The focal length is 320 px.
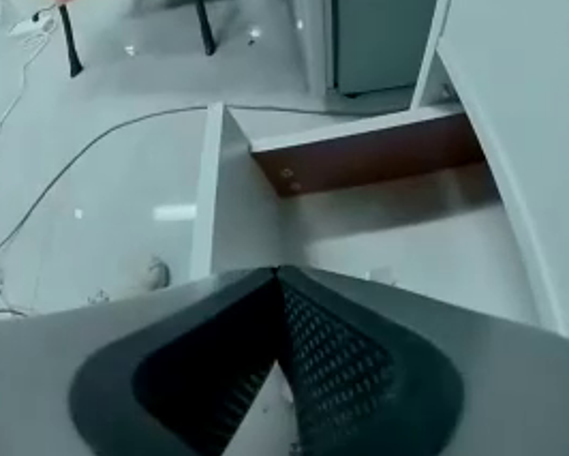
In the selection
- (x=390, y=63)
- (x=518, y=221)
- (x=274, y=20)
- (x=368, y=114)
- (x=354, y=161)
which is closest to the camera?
(x=518, y=221)

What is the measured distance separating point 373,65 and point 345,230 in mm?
465

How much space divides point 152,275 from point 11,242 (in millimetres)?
428

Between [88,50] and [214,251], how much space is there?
119.7 cm

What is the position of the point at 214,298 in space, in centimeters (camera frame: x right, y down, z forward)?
(-2.1, 2.2, 10.3)

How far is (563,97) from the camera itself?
0.083m

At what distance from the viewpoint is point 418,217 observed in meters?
0.309

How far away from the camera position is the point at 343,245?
0.322 m

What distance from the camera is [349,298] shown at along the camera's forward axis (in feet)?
0.318

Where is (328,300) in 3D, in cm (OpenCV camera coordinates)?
(1.3, 2.2, 9.9)

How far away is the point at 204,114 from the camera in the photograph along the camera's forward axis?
773 mm

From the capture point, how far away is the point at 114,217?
703 mm

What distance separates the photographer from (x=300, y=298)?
10.9 cm

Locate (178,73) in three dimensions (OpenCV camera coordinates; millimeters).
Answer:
(-317, -433, 840)

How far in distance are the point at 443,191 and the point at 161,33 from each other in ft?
3.470

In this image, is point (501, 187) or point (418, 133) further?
point (418, 133)

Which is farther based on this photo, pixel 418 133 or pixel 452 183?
pixel 452 183

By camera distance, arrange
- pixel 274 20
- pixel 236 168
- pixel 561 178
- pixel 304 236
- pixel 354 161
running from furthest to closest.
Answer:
pixel 274 20 > pixel 304 236 > pixel 354 161 > pixel 236 168 > pixel 561 178

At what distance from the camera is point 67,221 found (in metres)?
0.713

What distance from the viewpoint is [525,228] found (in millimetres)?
128

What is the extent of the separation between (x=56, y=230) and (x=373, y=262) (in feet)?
2.429

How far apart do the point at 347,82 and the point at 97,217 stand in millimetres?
656

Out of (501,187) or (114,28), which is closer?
(501,187)
